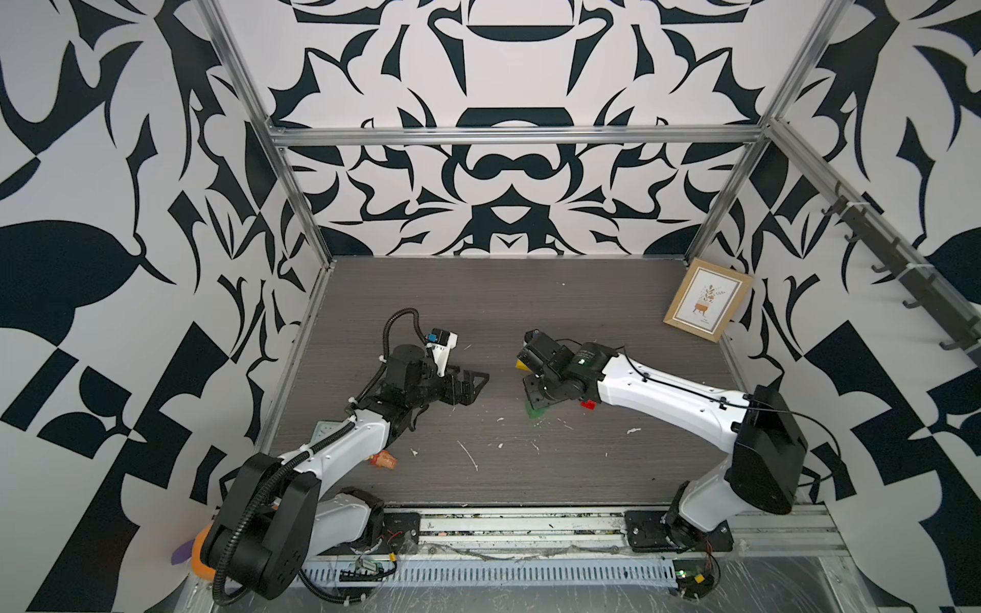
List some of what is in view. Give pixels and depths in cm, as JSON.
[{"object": "white slotted cable duct", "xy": [650, 570], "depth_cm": 72.2}, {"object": "wooden framed picture", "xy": [708, 300], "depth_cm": 101.4}, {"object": "aluminium base rail", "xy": [803, 529], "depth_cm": 77.5}]
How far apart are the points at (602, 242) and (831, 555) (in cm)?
88.0
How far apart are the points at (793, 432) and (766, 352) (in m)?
0.581
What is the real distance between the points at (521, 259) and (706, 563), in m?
0.862
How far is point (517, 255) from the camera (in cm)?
126.7
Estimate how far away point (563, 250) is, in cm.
125.6
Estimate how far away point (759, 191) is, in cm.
97.9
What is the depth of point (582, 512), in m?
0.789
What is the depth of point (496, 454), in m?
0.859
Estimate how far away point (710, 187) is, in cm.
108.4
